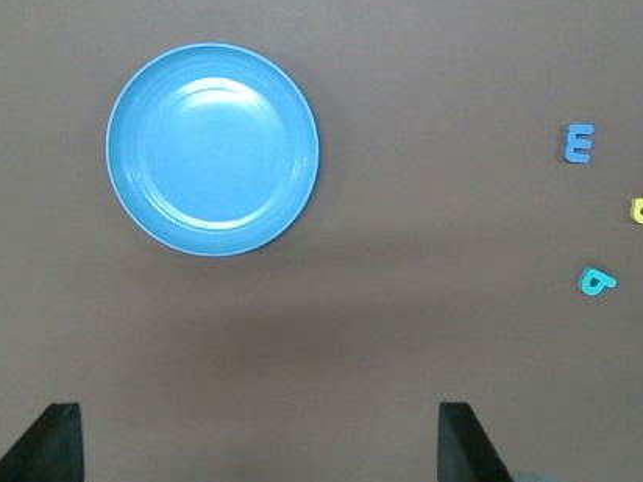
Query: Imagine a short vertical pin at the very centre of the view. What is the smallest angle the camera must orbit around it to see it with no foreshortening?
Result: 78°
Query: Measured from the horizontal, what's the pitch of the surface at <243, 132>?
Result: 1°
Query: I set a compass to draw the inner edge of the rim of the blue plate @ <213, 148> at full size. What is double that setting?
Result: 19cm
